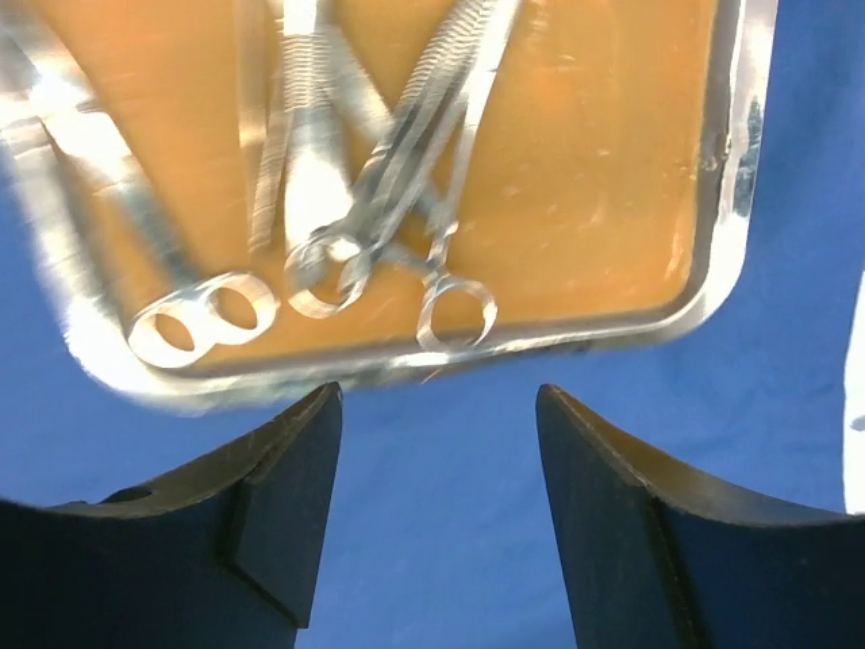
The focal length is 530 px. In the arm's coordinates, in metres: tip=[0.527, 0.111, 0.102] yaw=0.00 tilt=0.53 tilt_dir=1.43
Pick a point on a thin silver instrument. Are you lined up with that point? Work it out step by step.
Thin silver instrument: pixel (58, 91)
Going straight down, the gripper lands at: (425, 315)
Error right in the image ≈ -0.118 m
Error up in the image ≈ 0.083 m
Image right, in the arm's axes = (cos(yaw), sin(yaw)) = (cos(0.00), sin(0.00)) = (1.000, 0.000)
Image up, in the arm's axes = (-sin(yaw), cos(yaw)) = (0.000, 1.000)
Move = error right · image right + error up · image up = -0.118 · (1.000, 0.000) + 0.083 · (0.000, 1.000) = (-0.118, 0.083) m
New position = tip + move = (0.527, 0.111) + (-0.118, 0.083) = (0.409, 0.194) m
Distance to move = √((-0.118)² + 0.083²) = 0.144 m
Lined up (within 0.02 m)? 0.144 ≥ 0.02, so no
